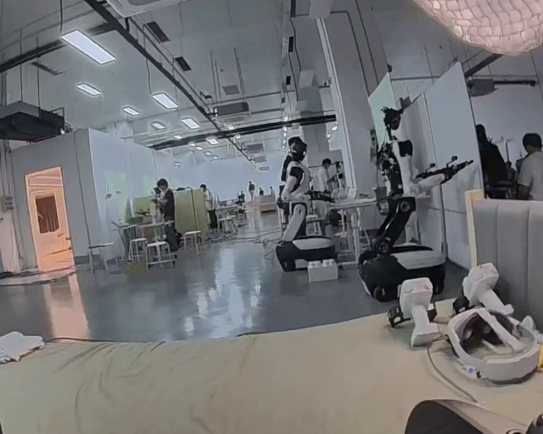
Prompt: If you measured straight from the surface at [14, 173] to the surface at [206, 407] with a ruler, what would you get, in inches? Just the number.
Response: 327.1

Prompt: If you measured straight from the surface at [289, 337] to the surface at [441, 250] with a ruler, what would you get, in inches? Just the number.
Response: 119.3

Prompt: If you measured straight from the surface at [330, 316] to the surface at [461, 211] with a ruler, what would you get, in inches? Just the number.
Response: 61.9

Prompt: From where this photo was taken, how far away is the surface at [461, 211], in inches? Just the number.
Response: 121.1

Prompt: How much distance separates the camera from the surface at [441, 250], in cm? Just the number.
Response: 362.3

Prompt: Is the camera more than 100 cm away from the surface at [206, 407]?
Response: No.

